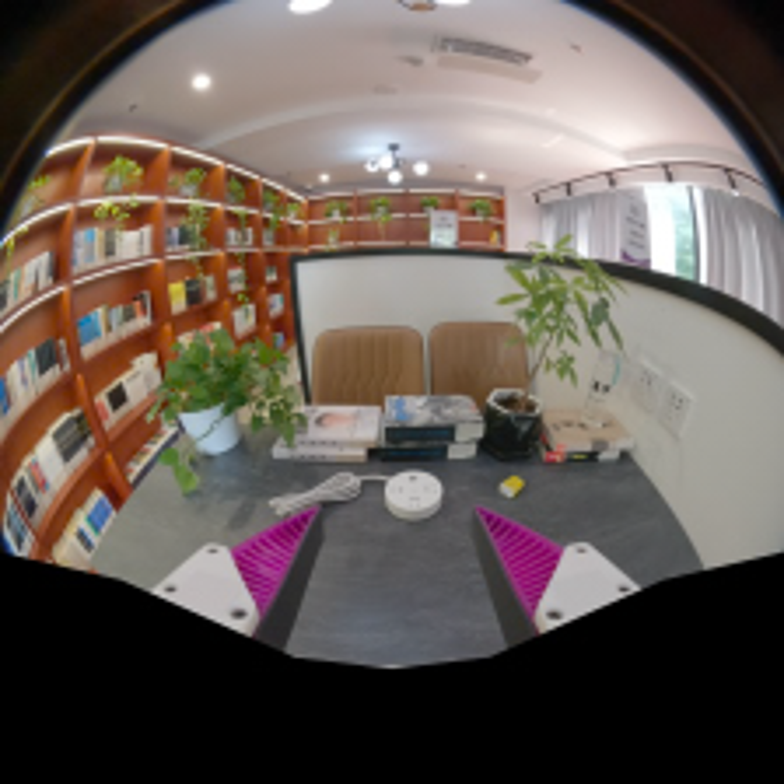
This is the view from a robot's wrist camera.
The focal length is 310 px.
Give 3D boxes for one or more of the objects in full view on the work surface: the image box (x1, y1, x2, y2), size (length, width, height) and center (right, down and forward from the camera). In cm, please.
1. white round power strip: [385, 472, 444, 522]; [9.5, 9.1, 3.2]; [4.0, 18.6, 51.6] cm

